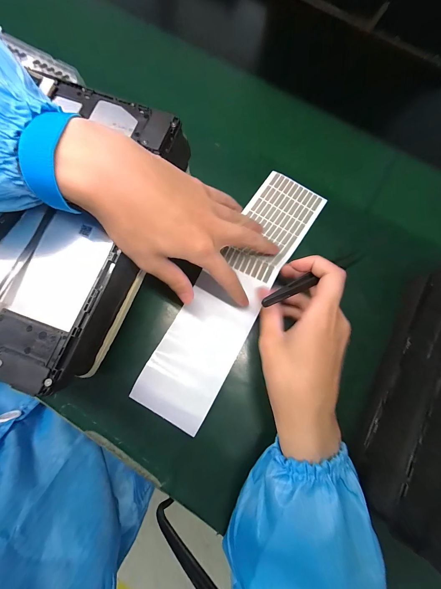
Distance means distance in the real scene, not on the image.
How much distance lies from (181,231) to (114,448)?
0.747ft

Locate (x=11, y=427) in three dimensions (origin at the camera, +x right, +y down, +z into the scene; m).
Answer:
(-0.206, 0.131, 0.246)

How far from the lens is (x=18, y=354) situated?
16.9 cm

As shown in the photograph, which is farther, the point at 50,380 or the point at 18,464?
the point at 18,464

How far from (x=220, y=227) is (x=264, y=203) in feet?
0.45

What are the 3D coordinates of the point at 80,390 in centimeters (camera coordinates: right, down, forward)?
(-15.2, 10.4, 27.1)

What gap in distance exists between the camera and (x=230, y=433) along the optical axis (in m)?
0.25

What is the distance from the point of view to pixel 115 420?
0.869 feet

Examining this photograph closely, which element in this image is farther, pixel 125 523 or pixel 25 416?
pixel 125 523

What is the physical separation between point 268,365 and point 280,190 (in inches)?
8.90

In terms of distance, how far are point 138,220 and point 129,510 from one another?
1.372 ft

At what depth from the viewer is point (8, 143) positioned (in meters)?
0.14

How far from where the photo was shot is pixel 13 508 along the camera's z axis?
0.19 meters

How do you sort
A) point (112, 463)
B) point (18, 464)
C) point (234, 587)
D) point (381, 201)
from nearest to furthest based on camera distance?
point (18, 464), point (234, 587), point (381, 201), point (112, 463)

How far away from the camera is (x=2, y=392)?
284mm

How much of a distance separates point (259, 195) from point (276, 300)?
162 mm

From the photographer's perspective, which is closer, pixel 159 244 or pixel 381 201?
pixel 159 244

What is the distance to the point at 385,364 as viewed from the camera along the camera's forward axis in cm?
26.7

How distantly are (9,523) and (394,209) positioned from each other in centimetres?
49.6

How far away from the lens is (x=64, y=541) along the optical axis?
0.622 feet

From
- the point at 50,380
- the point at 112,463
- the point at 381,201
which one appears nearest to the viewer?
the point at 50,380

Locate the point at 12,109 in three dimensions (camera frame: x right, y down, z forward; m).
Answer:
(-0.119, -0.106, 0.143)

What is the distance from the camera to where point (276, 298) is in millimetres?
225
